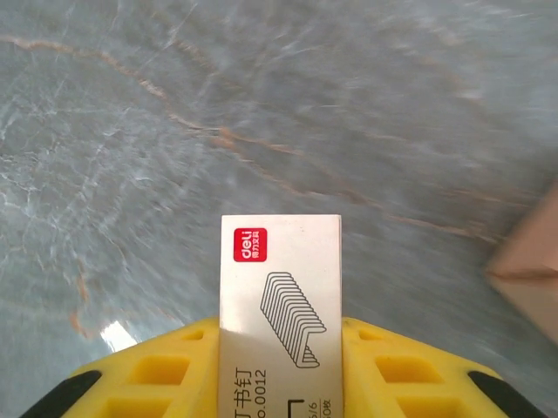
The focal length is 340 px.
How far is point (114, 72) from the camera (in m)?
0.16
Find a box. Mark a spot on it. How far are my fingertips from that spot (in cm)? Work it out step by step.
Where the fingertips would meet: pixel (283, 334), depth: about 9.3 cm
Box: pixel (280, 318), depth: about 8.2 cm
Ahead = object depth - fingertip depth = 8.2 - 9.3 = -1.1 cm
Right of the fingertips: about -0.1 cm
Down from the fingertips: about -0.8 cm
Straight-line distance = sqrt(ahead^2 + right^2 + down^2) = sqrt((-1.1)^2 + (-0.1)^2 + (-0.8)^2) = 1.4 cm
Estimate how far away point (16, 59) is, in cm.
16.3
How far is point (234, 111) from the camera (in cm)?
16.2
